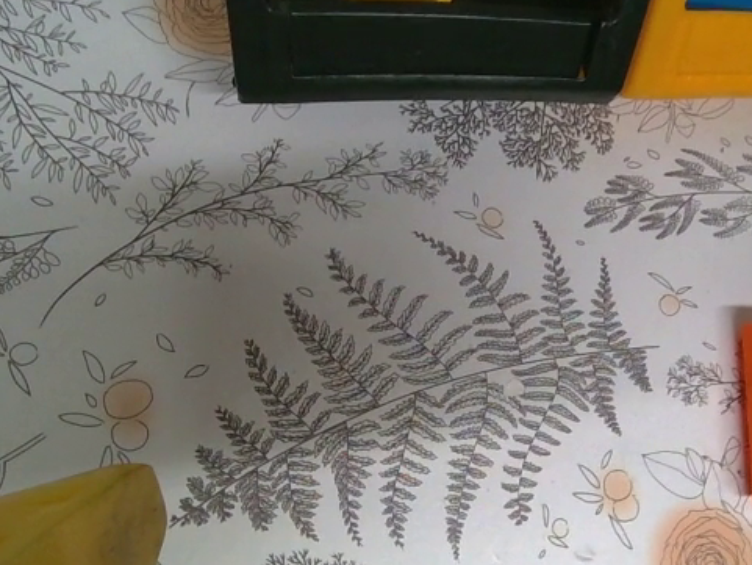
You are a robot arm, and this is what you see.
(1) Quick question: does the black bin at (416, 61) need to move left to line up with the motionless gripper?
Solution: Nope
(2) In this image, which way should the gripper move vertically to get farther from the black bin at (416, 61)? Answer up or down.
Solution: Down
